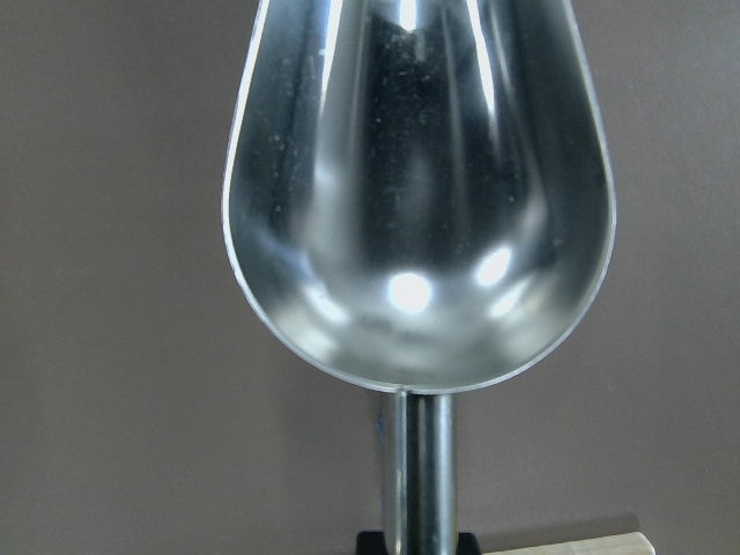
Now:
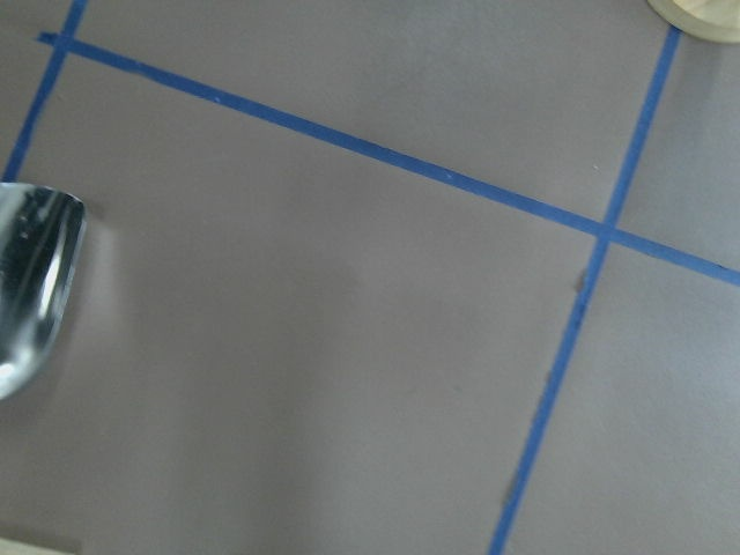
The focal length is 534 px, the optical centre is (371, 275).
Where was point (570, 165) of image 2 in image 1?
out of view
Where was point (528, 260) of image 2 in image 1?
out of view
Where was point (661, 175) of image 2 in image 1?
out of view
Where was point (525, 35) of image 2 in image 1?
out of view
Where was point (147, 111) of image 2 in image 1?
out of view
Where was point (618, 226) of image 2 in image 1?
out of view
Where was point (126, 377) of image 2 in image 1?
[608, 310]
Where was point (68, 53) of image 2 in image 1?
out of view
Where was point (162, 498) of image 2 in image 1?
[703, 429]
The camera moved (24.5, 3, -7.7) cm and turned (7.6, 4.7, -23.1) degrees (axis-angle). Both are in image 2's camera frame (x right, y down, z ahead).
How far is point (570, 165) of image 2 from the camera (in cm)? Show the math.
Same point in image 1: out of view, so can't triangulate
Depth by eye: about 38.0 cm
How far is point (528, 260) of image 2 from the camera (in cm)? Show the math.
Same point in image 1: out of view, so can't triangulate
Depth by eye: about 37.8 cm
